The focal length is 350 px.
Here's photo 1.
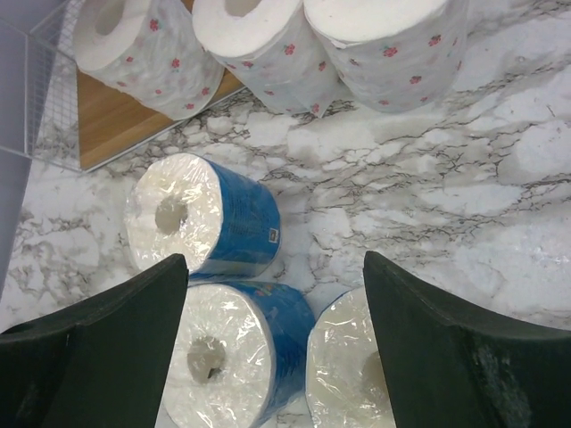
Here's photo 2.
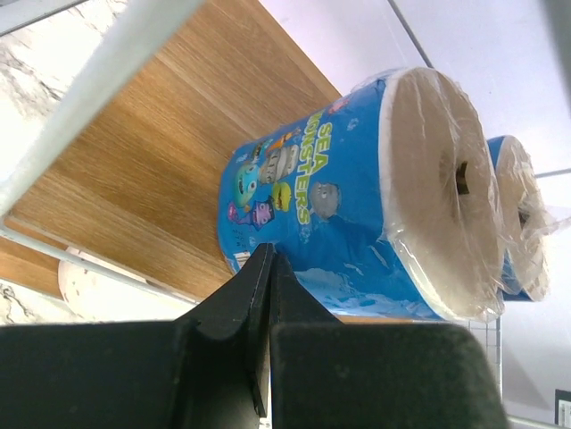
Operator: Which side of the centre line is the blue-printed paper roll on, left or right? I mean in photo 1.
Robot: Left.
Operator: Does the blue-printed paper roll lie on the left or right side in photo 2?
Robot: Right.
